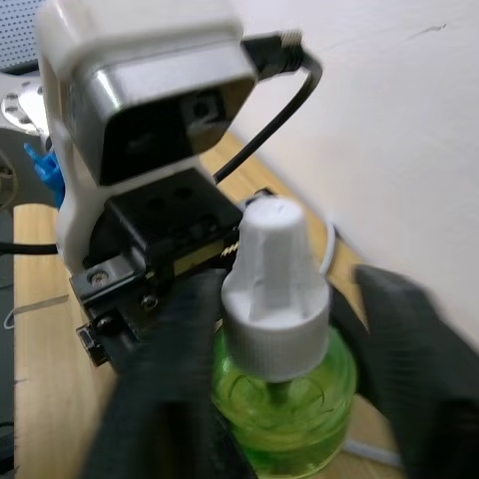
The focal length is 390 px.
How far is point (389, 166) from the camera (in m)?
0.314
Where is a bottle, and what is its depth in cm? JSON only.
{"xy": [285, 374], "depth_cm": 9.7}
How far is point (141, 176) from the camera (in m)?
0.128
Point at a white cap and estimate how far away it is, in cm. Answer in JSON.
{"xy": [273, 289], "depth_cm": 8.8}
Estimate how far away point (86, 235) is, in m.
0.138
